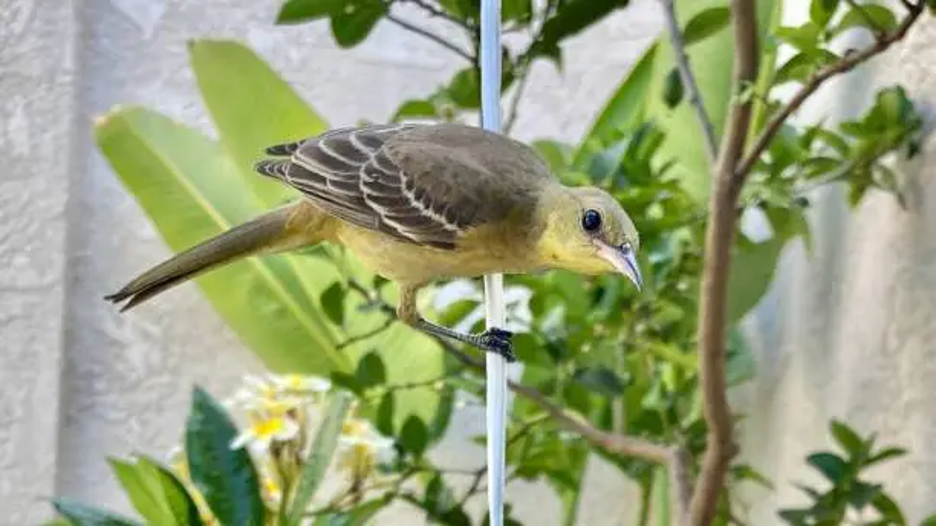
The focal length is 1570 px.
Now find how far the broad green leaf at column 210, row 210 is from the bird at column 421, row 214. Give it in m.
0.352 m.
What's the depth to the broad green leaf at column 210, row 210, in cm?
84.8 cm.
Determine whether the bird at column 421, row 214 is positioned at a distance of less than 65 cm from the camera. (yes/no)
Yes.
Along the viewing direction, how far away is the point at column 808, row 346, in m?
0.852 m.
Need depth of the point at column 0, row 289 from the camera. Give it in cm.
91.4 cm.
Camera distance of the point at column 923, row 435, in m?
0.708 m.
